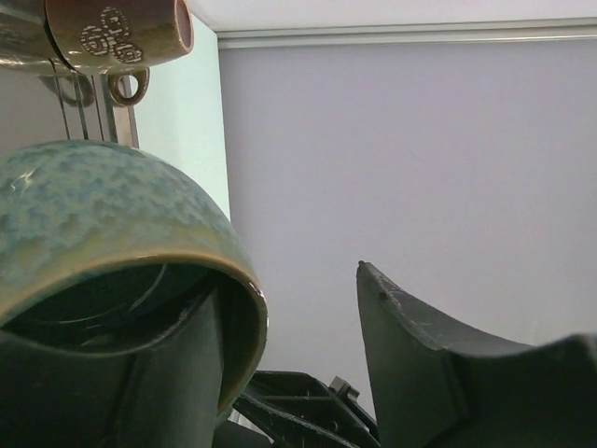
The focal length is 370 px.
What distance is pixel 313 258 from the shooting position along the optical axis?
2.762 ft

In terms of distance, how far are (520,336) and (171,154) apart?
2.843ft

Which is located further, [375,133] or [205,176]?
[375,133]

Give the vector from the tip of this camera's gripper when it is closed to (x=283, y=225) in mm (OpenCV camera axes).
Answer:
(-35, -8, 677)

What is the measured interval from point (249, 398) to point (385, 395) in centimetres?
9.7

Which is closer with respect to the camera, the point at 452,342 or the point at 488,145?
the point at 452,342

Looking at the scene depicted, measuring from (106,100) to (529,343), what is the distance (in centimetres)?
97.8

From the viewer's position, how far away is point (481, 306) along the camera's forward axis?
32.94 inches

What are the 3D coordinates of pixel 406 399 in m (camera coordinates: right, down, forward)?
(0.024, 0.040, 0.080)

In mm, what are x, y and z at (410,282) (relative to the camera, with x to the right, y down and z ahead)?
(257, 141, 835)

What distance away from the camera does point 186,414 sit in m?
0.08

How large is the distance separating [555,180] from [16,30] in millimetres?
887

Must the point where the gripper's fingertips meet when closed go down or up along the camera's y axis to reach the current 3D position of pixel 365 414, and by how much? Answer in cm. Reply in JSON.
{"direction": "down", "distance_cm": 9.5}

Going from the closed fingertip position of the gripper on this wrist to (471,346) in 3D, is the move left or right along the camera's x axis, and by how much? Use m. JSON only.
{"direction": "right", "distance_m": 0.032}

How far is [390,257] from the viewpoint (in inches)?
32.51

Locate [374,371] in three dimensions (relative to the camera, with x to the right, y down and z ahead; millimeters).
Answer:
(24, 48, 115)

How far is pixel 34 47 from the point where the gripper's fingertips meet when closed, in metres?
0.24

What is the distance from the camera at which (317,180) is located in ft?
2.61

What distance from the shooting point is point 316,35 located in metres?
0.70

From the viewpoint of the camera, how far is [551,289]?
81.4 cm

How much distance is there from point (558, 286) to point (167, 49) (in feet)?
3.00

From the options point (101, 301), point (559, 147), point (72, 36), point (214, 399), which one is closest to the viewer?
point (214, 399)

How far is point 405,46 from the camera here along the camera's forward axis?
2.342 ft

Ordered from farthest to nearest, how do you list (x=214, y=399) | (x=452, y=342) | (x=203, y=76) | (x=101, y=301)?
(x=203, y=76) → (x=101, y=301) → (x=214, y=399) → (x=452, y=342)

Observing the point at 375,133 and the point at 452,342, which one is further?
the point at 375,133

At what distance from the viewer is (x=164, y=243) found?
0.09 m

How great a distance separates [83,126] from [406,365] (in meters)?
0.31
